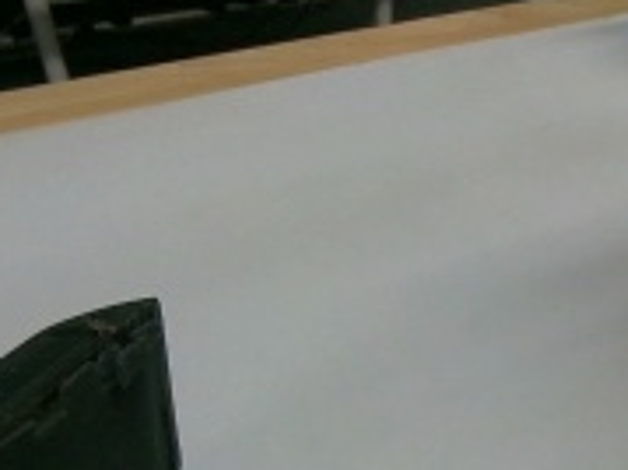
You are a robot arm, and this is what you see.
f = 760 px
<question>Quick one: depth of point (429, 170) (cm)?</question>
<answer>36.7 centimetres</answer>
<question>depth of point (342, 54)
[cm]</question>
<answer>53.8 centimetres</answer>
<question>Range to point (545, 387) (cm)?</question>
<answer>24.6 centimetres</answer>
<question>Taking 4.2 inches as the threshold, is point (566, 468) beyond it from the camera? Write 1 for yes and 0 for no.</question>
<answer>1</answer>
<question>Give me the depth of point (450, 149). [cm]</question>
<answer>38.4 centimetres</answer>
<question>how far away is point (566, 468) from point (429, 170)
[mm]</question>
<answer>182 millimetres</answer>
